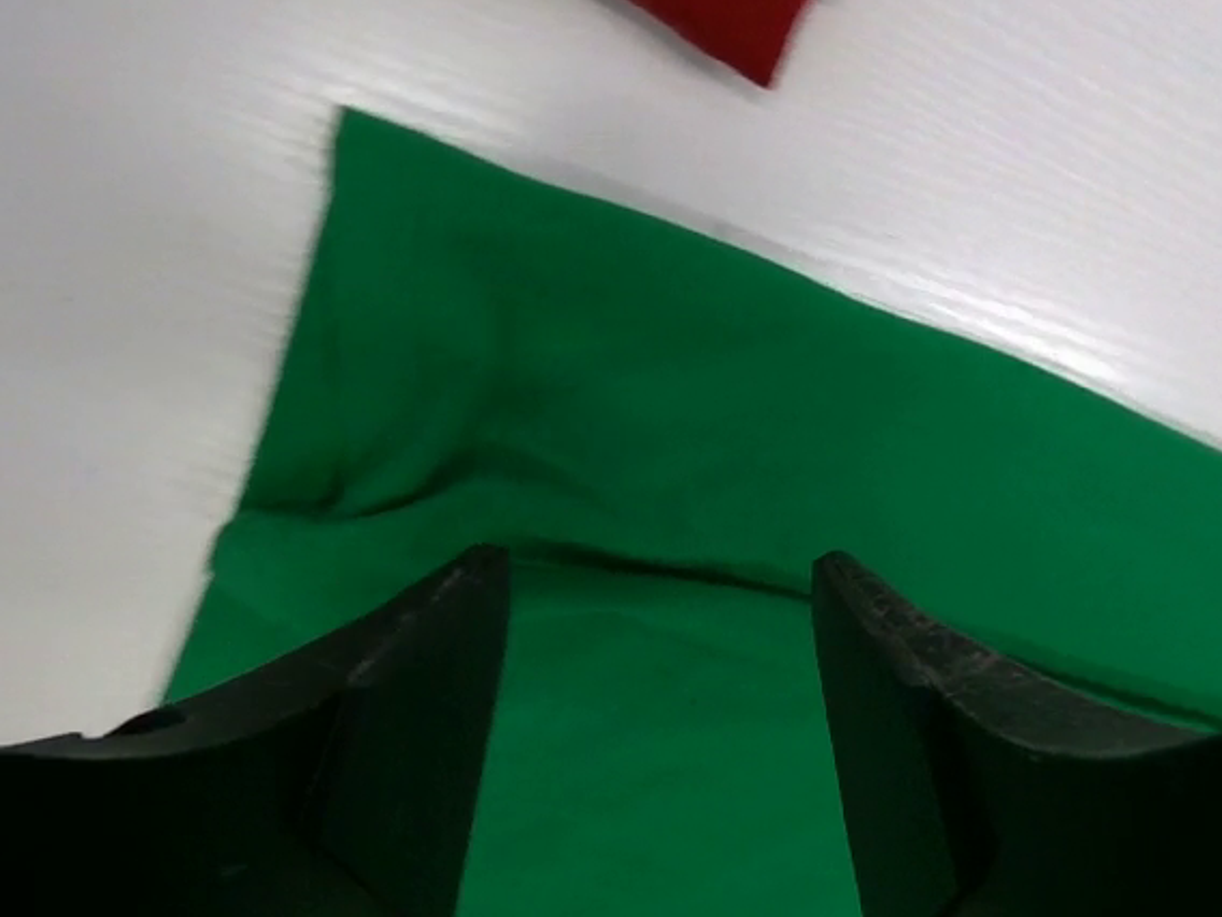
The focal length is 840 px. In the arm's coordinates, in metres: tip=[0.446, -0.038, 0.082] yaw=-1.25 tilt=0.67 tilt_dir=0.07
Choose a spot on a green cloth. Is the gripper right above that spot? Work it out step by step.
Green cloth: pixel (538, 369)
Spot straight below the gripper: (619, 470)
Error right in the picture ≈ -0.020 m
Error up in the picture ≈ 0.027 m
Picture right, in the arm's axes = (cos(yaw), sin(yaw)) = (cos(-1.25), sin(-1.25)) = (0.315, -0.949)
Picture up, in the arm's axes = (-sin(yaw), cos(yaw)) = (0.949, 0.315)
Move = error right × picture right + error up × picture up = -0.020 × (0.315, -0.949) + 0.027 × (0.949, 0.315) = (0.019, 0.027) m
Goal = tip + move = (0.446, -0.038) + (0.019, 0.027) = (0.465, -0.011) m
Distance to move = √(0.019² + 0.027²) = 0.033 m
Lined up (within 0.02 m)? 0.033 ≥ 0.02, so no
